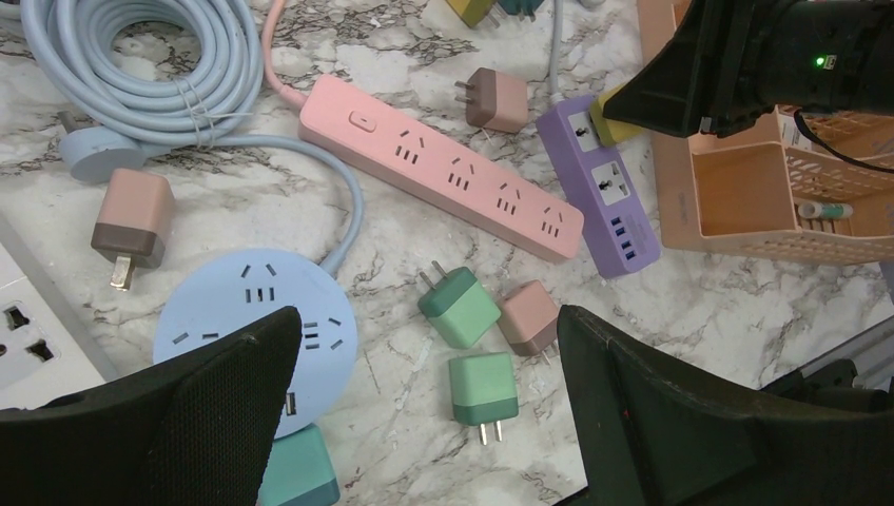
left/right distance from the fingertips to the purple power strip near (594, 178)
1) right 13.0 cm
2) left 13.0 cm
1
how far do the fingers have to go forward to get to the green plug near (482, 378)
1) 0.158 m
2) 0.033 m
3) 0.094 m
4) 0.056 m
4
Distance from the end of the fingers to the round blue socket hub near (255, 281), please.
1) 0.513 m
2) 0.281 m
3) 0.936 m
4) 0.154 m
4
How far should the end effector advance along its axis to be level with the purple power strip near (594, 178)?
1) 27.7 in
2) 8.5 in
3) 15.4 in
2
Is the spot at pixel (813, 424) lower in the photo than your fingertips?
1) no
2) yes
2
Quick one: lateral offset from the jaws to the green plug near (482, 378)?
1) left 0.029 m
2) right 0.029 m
2
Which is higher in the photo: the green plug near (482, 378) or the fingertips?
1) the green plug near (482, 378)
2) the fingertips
2
